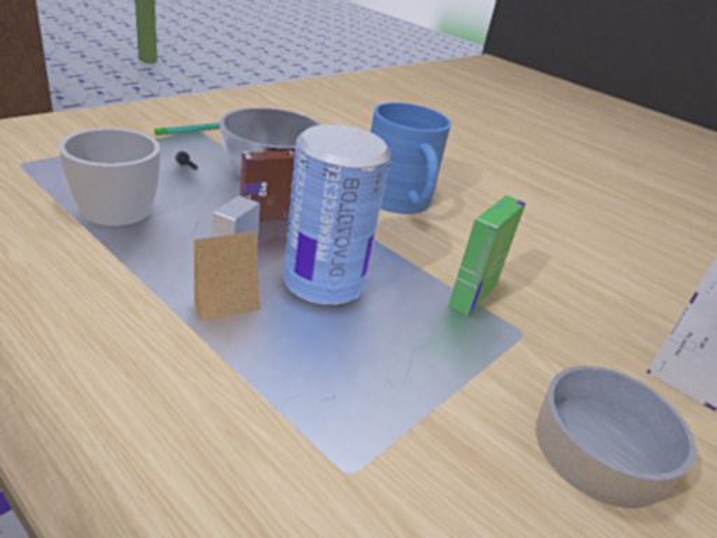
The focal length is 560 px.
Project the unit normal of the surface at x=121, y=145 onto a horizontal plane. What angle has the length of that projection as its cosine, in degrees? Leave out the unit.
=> 4
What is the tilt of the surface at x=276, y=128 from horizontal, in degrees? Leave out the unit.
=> 74
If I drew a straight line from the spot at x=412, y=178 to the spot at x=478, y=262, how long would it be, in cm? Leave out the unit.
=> 16.0
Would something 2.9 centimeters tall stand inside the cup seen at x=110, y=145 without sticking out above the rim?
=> Yes.
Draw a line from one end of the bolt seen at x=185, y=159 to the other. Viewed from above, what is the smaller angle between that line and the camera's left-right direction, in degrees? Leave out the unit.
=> 46
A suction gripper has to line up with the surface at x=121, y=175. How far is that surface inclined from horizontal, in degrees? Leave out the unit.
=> 87
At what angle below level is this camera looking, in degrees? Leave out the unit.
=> 34
